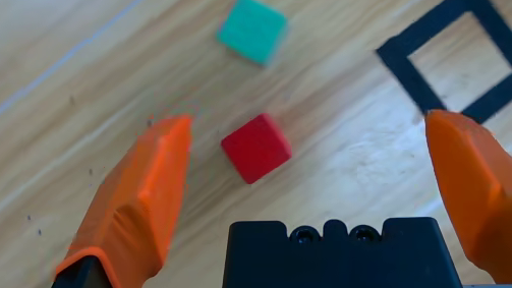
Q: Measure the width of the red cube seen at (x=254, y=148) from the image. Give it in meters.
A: 0.043 meters
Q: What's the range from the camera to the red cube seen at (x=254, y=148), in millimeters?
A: 299 millimeters
